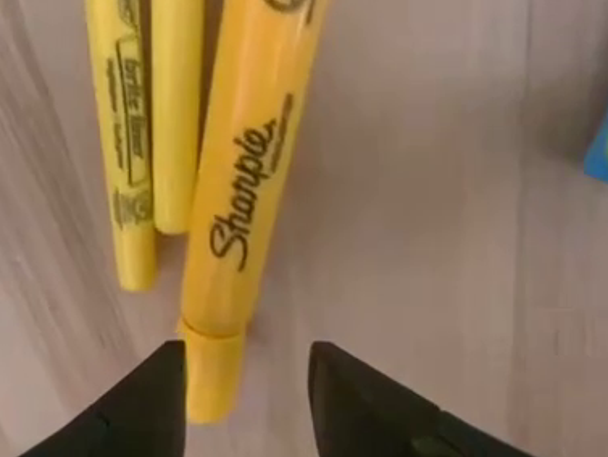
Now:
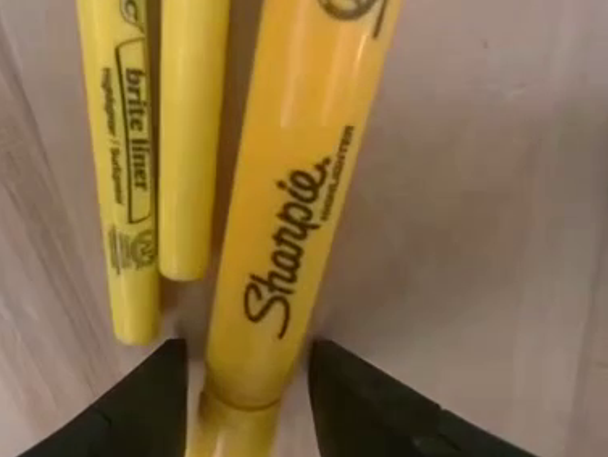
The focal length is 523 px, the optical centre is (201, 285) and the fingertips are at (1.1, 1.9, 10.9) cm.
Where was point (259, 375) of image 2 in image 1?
[224, 305]
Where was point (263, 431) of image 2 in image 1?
[231, 356]
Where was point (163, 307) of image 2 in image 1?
[159, 257]
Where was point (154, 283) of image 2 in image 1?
[150, 236]
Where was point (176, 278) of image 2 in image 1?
[168, 232]
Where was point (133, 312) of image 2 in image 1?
[133, 262]
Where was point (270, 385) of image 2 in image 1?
[234, 314]
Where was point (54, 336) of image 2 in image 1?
[69, 291]
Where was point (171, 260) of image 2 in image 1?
[164, 217]
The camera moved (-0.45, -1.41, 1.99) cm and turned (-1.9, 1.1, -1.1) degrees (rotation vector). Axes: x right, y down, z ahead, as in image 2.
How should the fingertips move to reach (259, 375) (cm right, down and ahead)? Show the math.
Same point in image 1: (224, 305)
Lens distortion: small
Without the rotation = (224, 305) rotated by (1.9, -1.1, 1.1) degrees = (214, 288)
Disparity in y = 288 - 375 = -87 px
Pixels from centre = 288 - 285 = 3 px
Depth = (focal length * move down - pixels from centre * move ahead) / disparity = (523 * (-1.41) - 3 * 1.99) / (-87) = (-737.43 - 5.97) / (-87) = -743.4 / (-87) = 8.5 cm
Right of the camera = (x - centre x) * depth / focal length = (259 - 201) * 8.5 / 523 = 0.9 cm
Down from the camera = (y - centre y) * depth / focal length = (375 - 285) * 8.5 / 523 = 1.5 cm
Offset = (right, down, depth) - fingertips = (0.9, 1.5, 8.5) - (1.1, 1.9, 10.9) = (-0.2, -0.4, -2.4) cm
Is that point where the fingertips would close? maybe
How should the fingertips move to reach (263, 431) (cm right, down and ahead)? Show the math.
Same point in image 1: (231, 356)
Lens distortion: small
Without the rotation = (231, 356) rotated by (1.9, -1.1, 1.1) degrees = (220, 339)
Disparity in y = 339 - 431 = -92 px
Pixels from centre = 339 - 285 = 54 px
Depth = (focal length * move down - pixels from centre * move ahead) / disparity = (523 * (-1.41) - 54 * 1.99) / (-92) = (-737.43 - 107.46) / (-92) = -844.89 / (-92) = 9.2 cm
Right of the camera = (x - centre x) * depth / focal length = (263 - 201) * 9.2 / 523 = 1.1 cm
Down from the camera = (y - centre y) * depth / focal length = (431 - 285) * 9.2 / 523 = 2.6 cm
Offset = (right, down, depth) - fingertips = (1.1, 2.6, 9.2) - (1.1, 1.9, 10.9) = (0.0, 0.7, -1.7) cm
Is that point where the fingertips would close? yes
